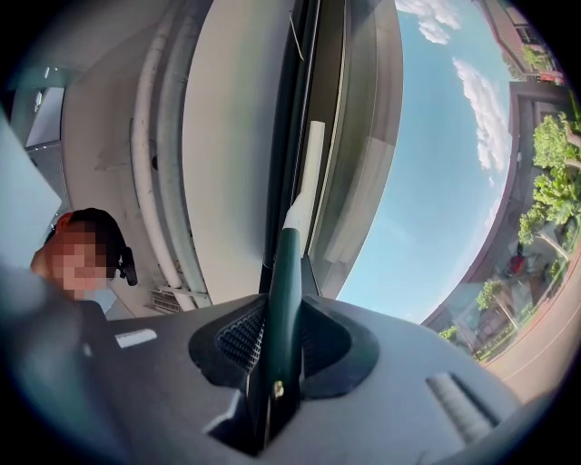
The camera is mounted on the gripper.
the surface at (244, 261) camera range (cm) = 46.1
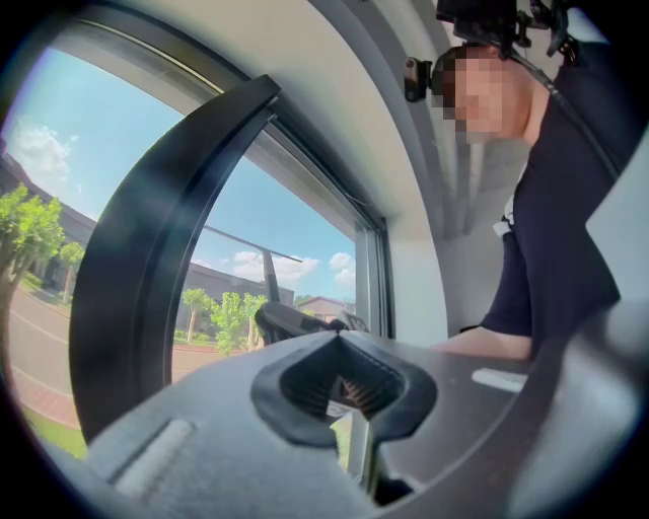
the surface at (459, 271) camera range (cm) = 129.9
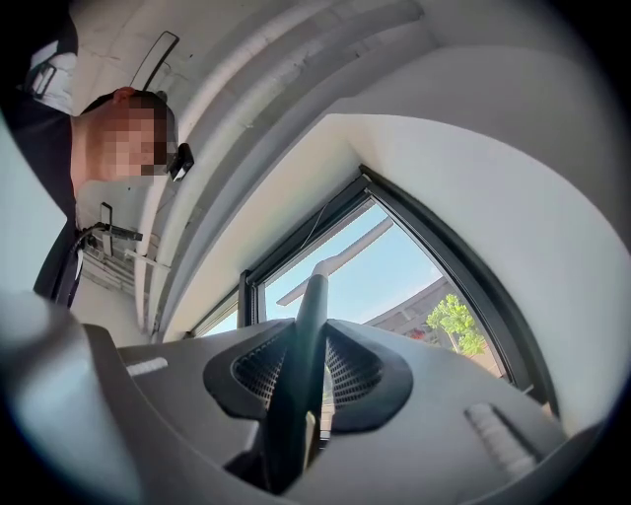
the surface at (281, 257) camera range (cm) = 72.7
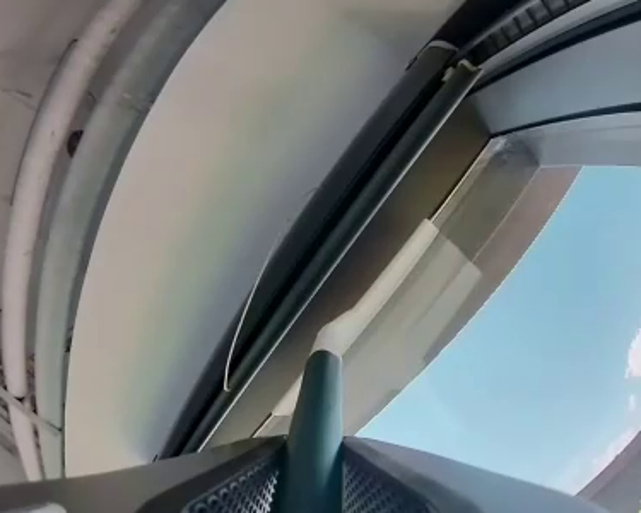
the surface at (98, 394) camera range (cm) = 37.3
